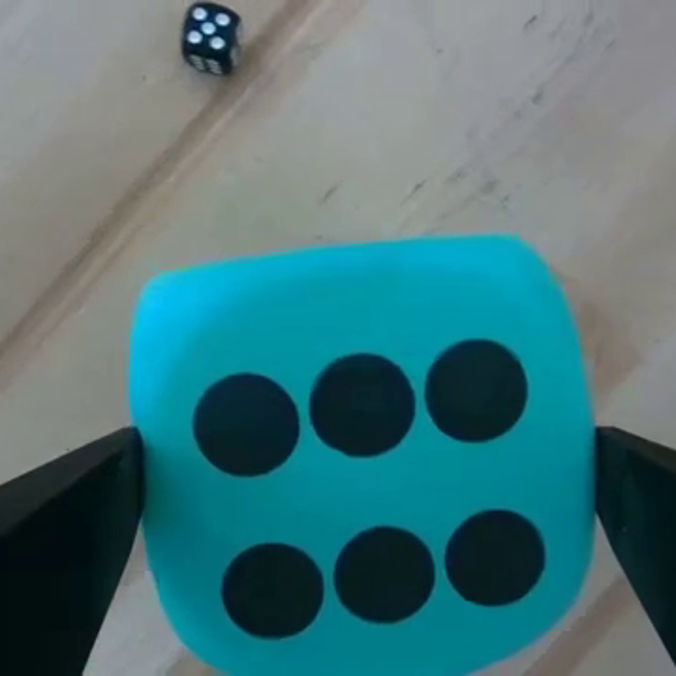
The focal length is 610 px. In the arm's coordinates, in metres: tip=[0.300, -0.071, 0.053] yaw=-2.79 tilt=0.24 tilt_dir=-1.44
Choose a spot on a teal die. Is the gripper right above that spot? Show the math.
Teal die: pixel (361, 395)
Spot straight below the gripper: (371, 449)
Gap right in the image: about -0.003 m
Gap up in the image: about 0.012 m
Image right, in the arm's axes = (cos(yaw), sin(yaw)) = (cos(-2.79), sin(-2.79)) = (-0.939, -0.344)
Image up, in the arm's axes = (-sin(yaw), cos(yaw)) = (0.344, -0.939)
Move = gap right * image right + gap up * image up = -0.003 * (-0.939, -0.344) + 0.012 * (0.344, -0.939) = (0.007, -0.010) m
Goal = tip + move = (0.300, -0.071) + (0.007, -0.010) = (0.307, -0.081) m
Distance to move = sqrt(0.007^2 + (-0.010)^2) = 0.012 m
Lined up (within 0.02 m)? 0.012 < 0.02, so yes
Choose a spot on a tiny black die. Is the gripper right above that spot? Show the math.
Tiny black die: pixel (211, 36)
Spot straight below the gripper: (371, 449)
Gap right in the image: about -0.034 m
Gap up in the image: about 0.091 m
Image right, in the arm's axes = (cos(yaw), sin(yaw)) = (cos(-2.79), sin(-2.79)) = (-0.939, -0.344)
Image up, in the arm's axes = (-sin(yaw), cos(yaw)) = (0.344, -0.939)
Move = gap right * image right + gap up * image up = -0.034 * (-0.939, -0.344) + 0.091 * (0.344, -0.939) = (0.063, -0.074) m
Goal = tip + move = (0.300, -0.071) + (0.063, -0.074) = (0.363, -0.145) m
Distance to move = sqrt(0.063^2 + (-0.074)^2) = 0.097 m
Lined up (within 0.02 m)? 0.097 >= 0.02, so no
